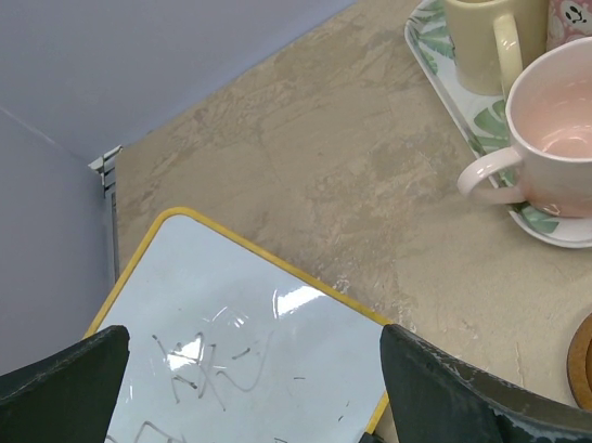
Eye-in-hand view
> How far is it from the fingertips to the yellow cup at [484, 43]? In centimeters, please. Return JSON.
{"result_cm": 31}
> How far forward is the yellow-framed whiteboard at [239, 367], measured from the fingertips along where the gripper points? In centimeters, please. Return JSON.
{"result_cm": 7}
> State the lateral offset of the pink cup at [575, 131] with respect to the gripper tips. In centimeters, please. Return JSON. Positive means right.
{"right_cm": 24}
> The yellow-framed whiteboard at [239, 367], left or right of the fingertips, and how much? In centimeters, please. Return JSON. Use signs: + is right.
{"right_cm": -2}
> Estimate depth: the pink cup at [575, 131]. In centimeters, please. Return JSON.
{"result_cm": 32}
